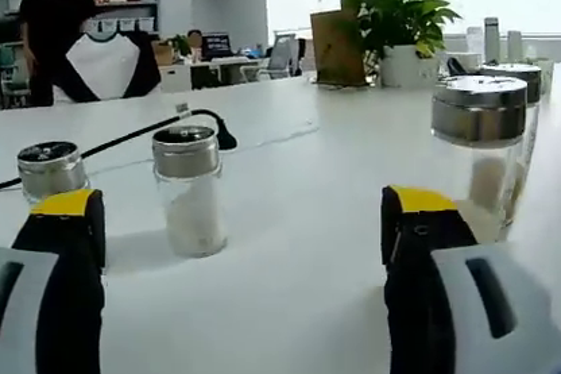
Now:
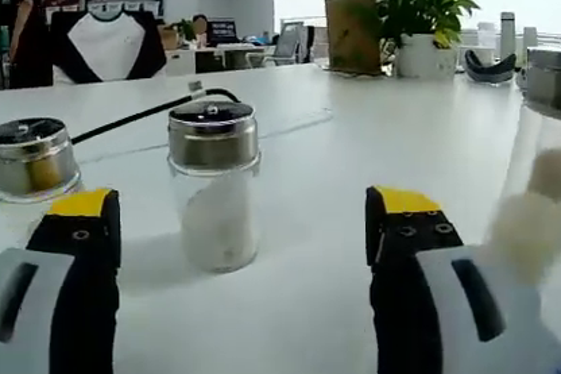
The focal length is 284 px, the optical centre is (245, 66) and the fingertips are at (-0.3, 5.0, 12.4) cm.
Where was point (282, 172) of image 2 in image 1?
[275, 176]
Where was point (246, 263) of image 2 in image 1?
[218, 250]
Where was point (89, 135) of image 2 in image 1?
[94, 151]
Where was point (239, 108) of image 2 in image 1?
[206, 133]
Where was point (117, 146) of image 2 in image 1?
[117, 160]
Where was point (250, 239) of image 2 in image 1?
[218, 230]
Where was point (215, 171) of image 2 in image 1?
[188, 179]
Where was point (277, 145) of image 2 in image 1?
[271, 152]
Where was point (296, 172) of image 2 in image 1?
[287, 176]
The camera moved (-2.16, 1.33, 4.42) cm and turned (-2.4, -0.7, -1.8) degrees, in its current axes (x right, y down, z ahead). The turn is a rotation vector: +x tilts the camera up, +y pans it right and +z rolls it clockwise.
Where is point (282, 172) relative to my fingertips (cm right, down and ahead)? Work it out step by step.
Same point in image 1: (275, 176)
Lens distortion: small
With the camera's turn undone = (275, 176) rotated by (2.4, 0.7, 1.8) degrees = (275, 164)
Parallax in y = 164 - 172 = -8 px, too small to triangulate
Depth ~ 24.7 cm
Right of the camera ~ 3.4 cm
Down from the camera ~ 9.7 cm
Offset = (right, down, depth) - fingertips = (3.4, 9.7, 24.7) - (-0.3, 5.0, 12.4) = (3.7, 4.7, 12.3) cm
Between the fingers? no
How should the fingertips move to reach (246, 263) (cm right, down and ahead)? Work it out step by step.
Same point in image 1: (218, 250)
Lens distortion: too large to triangulate
Depth ~ 13.0 cm
Right of the camera ~ 0.0 cm
Down from the camera ~ 11.0 cm
Offset = (right, down, depth) - fingertips = (0.0, 11.0, 13.0) - (-0.3, 5.0, 12.4) = (0.3, 6.0, 0.6) cm
Between the fingers? no
